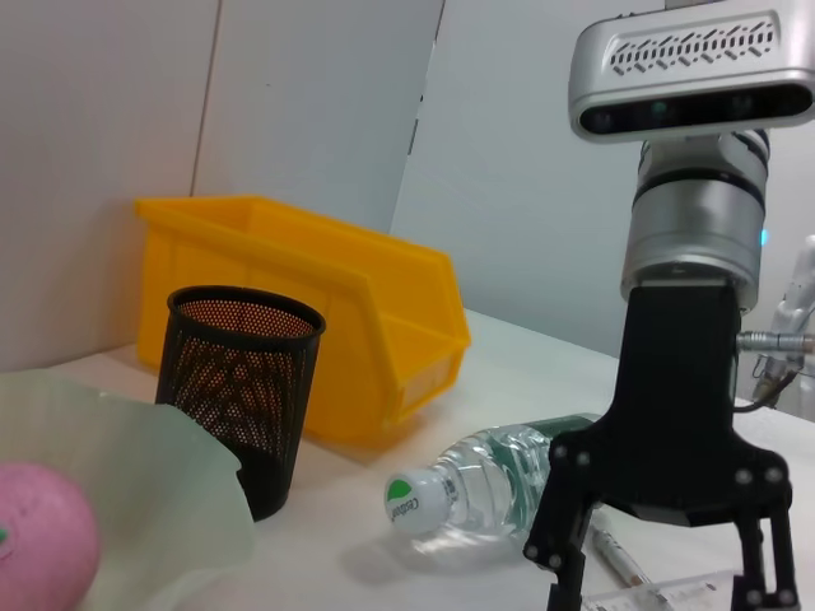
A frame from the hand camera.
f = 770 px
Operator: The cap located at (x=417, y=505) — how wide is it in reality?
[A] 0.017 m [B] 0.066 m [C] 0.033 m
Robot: C
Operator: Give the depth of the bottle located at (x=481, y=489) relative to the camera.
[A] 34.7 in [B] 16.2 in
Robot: B
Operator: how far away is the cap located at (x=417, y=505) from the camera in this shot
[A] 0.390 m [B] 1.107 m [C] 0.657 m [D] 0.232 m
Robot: A
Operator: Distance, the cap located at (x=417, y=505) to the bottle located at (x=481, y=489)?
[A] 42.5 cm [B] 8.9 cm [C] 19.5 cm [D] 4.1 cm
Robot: D
